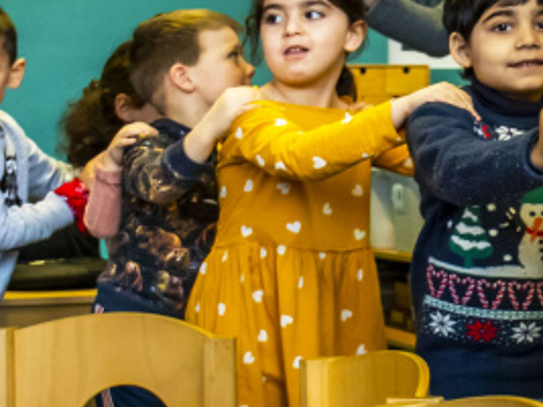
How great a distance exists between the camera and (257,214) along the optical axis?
240 cm

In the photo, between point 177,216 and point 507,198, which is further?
point 177,216

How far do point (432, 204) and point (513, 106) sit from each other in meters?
0.19

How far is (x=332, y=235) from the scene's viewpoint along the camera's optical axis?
2.41 metres

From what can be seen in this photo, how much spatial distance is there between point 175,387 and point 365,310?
45 cm

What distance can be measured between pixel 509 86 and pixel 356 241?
50cm

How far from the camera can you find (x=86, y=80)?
16.7ft

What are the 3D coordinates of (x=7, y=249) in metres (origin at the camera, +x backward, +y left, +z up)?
(-3.14, 0.56, -0.10)

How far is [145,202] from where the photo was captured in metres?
2.76

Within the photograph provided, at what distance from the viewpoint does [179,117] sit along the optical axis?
9.26 feet

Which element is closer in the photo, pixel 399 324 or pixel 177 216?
pixel 177 216

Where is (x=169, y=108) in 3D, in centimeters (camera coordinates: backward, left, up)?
(-285, 20, 19)

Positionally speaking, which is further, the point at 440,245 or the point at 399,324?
the point at 399,324

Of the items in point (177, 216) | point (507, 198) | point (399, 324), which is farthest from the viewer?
point (399, 324)

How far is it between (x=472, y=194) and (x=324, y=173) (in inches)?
17.6

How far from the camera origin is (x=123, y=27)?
16.8 ft

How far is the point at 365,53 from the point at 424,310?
326cm

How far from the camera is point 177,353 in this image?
2.09 meters

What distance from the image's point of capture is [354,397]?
1.68 metres

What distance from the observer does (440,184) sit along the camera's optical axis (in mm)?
1801

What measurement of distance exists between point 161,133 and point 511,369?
3.15ft

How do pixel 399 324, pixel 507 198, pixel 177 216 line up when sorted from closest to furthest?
pixel 507 198 → pixel 177 216 → pixel 399 324

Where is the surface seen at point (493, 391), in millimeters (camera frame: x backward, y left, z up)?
(-2001, -319, -271)
